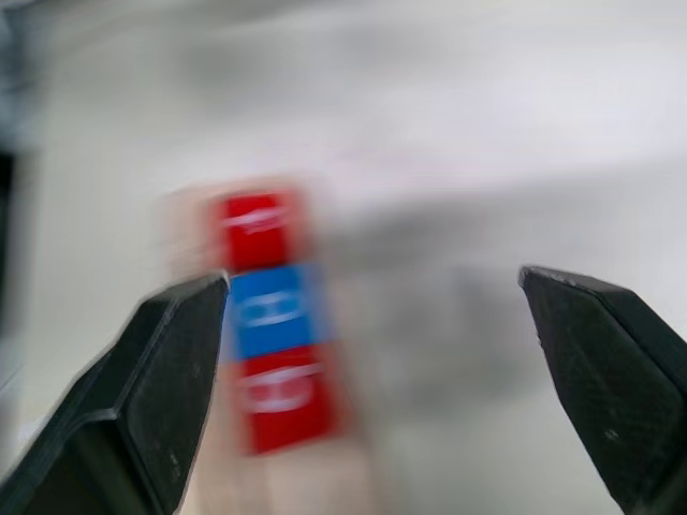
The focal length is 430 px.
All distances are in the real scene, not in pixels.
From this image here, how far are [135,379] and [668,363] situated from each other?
0.078 m

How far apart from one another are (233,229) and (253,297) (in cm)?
3.2

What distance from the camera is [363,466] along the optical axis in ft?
0.494

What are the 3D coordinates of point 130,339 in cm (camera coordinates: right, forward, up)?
(-3.3, 6.7, -1.3)

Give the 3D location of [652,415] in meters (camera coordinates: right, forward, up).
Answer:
(0.047, 0.063, -0.024)

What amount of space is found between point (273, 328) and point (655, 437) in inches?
4.56

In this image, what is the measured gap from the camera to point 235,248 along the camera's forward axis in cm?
16.9

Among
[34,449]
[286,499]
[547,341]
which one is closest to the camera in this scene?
[34,449]

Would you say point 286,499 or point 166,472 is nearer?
point 166,472

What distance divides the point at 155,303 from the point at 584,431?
0.082 m

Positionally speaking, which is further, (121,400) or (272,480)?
(272,480)

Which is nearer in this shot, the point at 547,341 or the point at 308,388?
the point at 547,341

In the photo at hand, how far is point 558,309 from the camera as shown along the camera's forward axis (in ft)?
0.285

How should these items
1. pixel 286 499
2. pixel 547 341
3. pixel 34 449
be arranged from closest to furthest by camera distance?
pixel 34 449 < pixel 547 341 < pixel 286 499

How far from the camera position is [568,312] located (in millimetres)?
83

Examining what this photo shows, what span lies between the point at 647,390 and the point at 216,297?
82mm

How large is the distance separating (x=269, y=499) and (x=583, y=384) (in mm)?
111

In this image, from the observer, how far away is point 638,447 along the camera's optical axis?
65mm

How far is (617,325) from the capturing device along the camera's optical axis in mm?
69

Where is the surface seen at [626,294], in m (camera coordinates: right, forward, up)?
(0.052, 0.075, -0.007)

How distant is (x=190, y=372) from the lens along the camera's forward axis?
77 mm

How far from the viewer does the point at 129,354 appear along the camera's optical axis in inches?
2.53

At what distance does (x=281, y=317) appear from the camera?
0.157m
